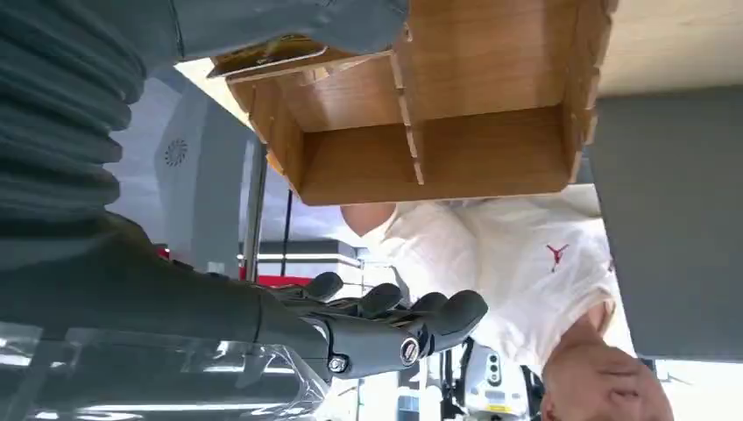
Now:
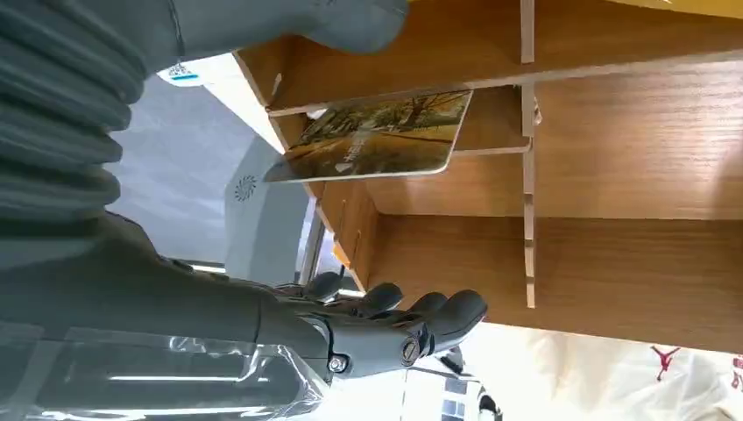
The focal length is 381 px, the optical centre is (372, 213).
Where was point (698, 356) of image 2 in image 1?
[583, 249]
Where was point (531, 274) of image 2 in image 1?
[414, 154]
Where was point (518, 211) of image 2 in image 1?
[410, 118]
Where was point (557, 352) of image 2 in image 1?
[475, 259]
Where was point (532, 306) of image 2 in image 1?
[421, 183]
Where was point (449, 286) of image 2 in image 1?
[363, 180]
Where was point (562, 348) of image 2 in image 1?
[479, 256]
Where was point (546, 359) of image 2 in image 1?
[467, 266]
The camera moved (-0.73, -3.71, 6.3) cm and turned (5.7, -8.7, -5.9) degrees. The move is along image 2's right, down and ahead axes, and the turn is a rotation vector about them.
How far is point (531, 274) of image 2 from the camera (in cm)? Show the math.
Same point in image 1: (414, 154)
Lens distortion: small
Without the rotation = (414, 154) rotated by (-5.7, 8.7, 5.9) degrees = (477, 199)
Disparity in y = 199 - 274 = -75 px
Pixels from centre = 199 - 213 = -14 px
Depth = (focal length * move down - pixels from centre * move ahead) / disparity = (381 * (-3.71) - (-14) * 6.3) / (-75) = (-1413.51 - (-88.2)) / (-75) = -1325.31 / (-75) = 17.7 cm
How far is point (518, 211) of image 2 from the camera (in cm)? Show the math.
Same point in image 1: (410, 118)
Lens distortion: small
Without the rotation = (410, 118) rotated by (-5.7, 8.7, 5.9) degrees = (476, 163)
Disparity in y = 163 - 211 = -48 px
Pixels from centre = 163 - 213 = -50 px
Depth = (focal length * move down - pixels from centre * move ahead) / disparity = (381 * (-3.71) - (-50) * 6.3) / (-48) = (-1413.51 - (-315)) / (-48) = -1098.51 / (-48) = 22.9 cm
